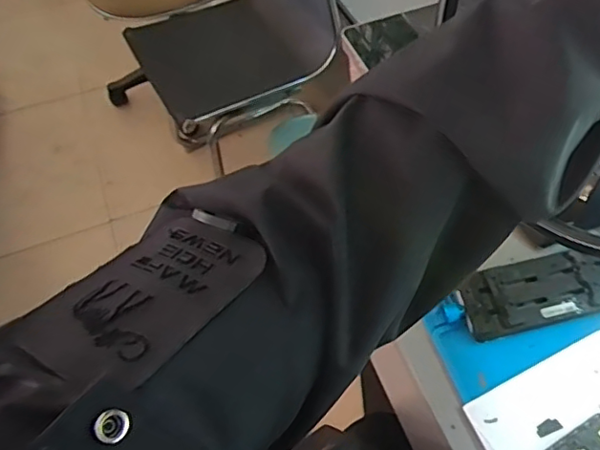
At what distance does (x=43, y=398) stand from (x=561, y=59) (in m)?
0.255

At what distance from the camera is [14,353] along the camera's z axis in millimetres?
226

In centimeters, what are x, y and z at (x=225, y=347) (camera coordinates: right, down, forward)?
(-2.8, 4.8, 23.0)

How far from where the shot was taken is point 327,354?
0.260 meters

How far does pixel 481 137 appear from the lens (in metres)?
0.267

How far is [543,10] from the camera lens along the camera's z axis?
0.857 ft

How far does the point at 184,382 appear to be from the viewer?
221mm

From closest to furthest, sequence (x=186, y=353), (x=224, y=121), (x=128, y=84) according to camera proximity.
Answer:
1. (x=186, y=353)
2. (x=224, y=121)
3. (x=128, y=84)

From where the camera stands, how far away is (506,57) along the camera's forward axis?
264 mm

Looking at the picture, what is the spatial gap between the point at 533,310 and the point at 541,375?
53 mm

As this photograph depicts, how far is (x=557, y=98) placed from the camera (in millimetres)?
260

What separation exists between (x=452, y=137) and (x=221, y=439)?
0.547 feet

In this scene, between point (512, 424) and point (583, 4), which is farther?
point (512, 424)

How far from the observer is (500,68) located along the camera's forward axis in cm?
26.5

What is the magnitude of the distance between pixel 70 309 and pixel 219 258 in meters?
0.061

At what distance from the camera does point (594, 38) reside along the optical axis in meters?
0.256

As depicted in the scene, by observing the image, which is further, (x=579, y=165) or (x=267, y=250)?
(x=579, y=165)

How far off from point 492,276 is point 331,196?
0.894 feet

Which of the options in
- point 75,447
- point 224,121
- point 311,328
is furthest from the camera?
point 224,121

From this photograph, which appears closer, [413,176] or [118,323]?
[118,323]

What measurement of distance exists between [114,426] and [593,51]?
25.6cm

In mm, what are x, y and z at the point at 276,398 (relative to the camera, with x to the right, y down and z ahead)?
(-9, 73, 246)

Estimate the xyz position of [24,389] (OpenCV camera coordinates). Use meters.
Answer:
(-0.094, 0.057, 0.216)
